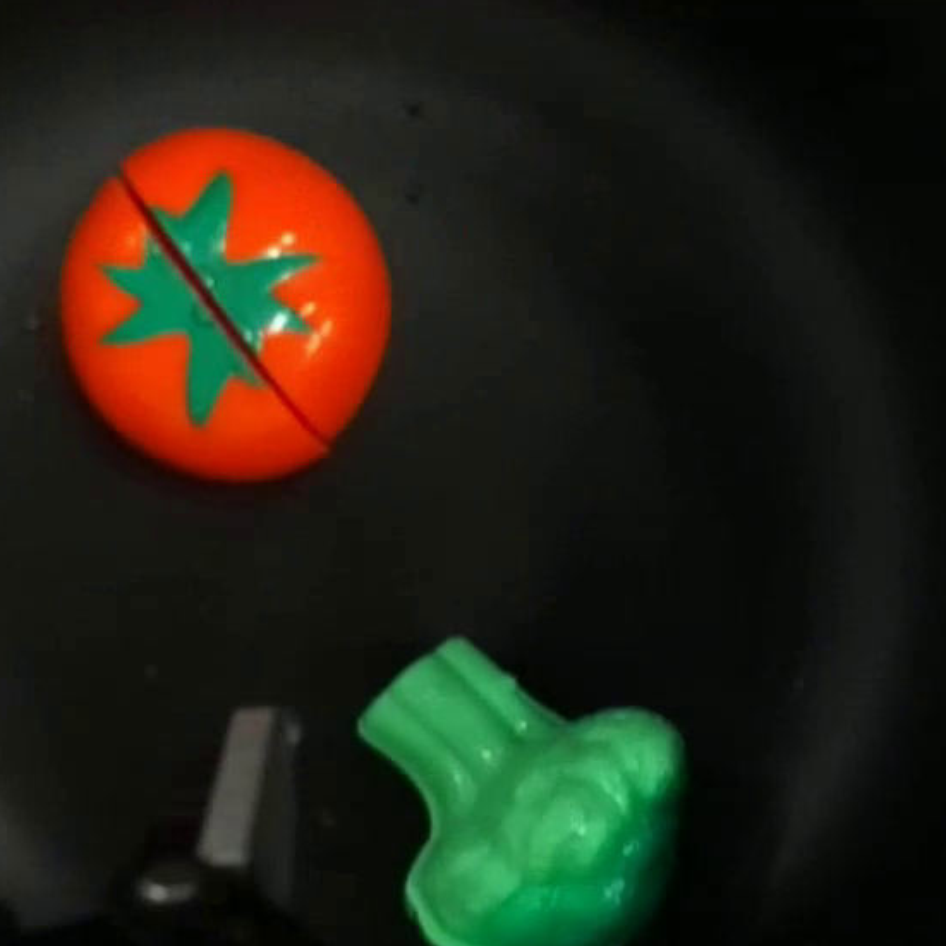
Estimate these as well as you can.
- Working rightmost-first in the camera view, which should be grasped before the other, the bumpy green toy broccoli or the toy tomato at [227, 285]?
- the bumpy green toy broccoli
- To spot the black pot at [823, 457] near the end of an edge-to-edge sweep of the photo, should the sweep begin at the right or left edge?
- left
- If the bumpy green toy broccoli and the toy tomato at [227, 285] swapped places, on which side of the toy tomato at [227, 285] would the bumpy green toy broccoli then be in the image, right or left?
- left
